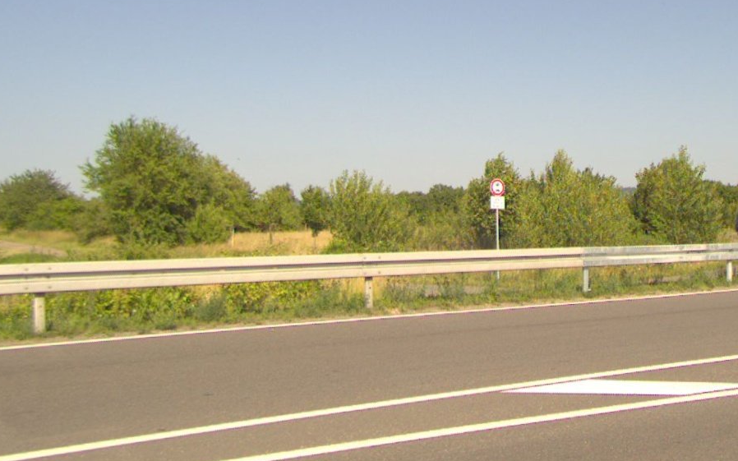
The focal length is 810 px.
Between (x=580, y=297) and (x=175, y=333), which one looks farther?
(x=580, y=297)

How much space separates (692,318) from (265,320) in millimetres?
5186

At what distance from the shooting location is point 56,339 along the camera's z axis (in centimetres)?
874

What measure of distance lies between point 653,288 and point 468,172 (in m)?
22.1

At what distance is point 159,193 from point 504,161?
35.1 m

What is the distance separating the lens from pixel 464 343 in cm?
827

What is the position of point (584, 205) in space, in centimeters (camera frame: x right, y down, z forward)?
(941, -101, 3440)

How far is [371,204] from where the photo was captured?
4071 centimetres

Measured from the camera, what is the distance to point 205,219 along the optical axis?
62.1 meters

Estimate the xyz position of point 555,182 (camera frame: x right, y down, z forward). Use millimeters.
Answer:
(9123, -2276, 38765)

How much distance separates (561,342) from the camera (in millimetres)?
8086

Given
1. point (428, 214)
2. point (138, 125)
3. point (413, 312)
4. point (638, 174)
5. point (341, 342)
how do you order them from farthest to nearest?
point (138, 125)
point (638, 174)
point (428, 214)
point (413, 312)
point (341, 342)

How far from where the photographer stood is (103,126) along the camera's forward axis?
209ft

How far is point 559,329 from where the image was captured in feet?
29.4

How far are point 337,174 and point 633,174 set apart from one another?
18296 mm

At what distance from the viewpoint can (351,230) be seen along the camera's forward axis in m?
41.4

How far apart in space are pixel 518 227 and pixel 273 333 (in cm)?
2848

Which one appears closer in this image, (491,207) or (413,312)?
(413,312)

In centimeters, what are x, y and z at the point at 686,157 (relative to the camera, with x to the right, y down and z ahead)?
(1708, -377, 4164)

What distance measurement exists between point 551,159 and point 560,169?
4.13ft

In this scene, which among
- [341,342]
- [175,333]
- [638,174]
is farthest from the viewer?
[638,174]

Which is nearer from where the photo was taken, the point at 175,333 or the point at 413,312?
the point at 175,333

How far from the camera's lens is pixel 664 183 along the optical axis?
136ft
